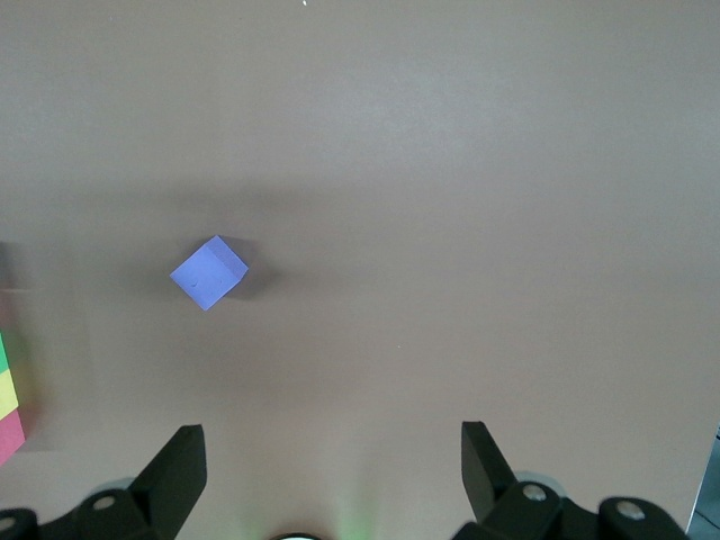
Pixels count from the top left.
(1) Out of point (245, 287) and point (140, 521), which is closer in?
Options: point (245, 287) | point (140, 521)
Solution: point (140, 521)
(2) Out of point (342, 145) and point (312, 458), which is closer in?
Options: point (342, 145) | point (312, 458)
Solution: point (342, 145)
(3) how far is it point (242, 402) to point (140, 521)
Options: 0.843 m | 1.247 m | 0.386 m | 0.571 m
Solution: 0.571 m
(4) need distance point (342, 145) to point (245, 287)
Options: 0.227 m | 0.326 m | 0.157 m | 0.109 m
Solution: 0.227 m
